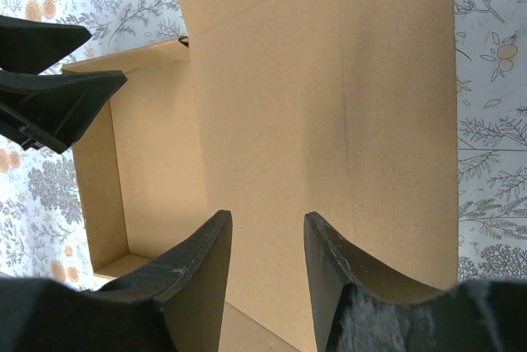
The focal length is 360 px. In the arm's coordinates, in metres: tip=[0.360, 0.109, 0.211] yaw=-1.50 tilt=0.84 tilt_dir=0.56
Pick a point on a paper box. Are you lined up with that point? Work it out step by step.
Paper box: pixel (284, 121)
Going straight down, the gripper lands at: (332, 182)
Error right in the image ≈ -0.037 m
Error up in the image ≈ 0.037 m
Image right, in the arm's axes = (cos(yaw), sin(yaw)) = (cos(-1.50), sin(-1.50)) = (0.071, -0.997)
Image up, in the arm's axes = (-sin(yaw), cos(yaw)) = (0.997, 0.071)
Move = error right · image right + error up · image up = -0.037 · (0.071, -0.997) + 0.037 · (0.997, 0.071) = (0.034, 0.040) m
Goal = tip + move = (0.360, 0.109) + (0.034, 0.040) = (0.394, 0.149) m
Distance to move = √(0.034² + 0.040²) = 0.052 m
Lined up (within 0.02 m)? 0.052 ≥ 0.02, so no
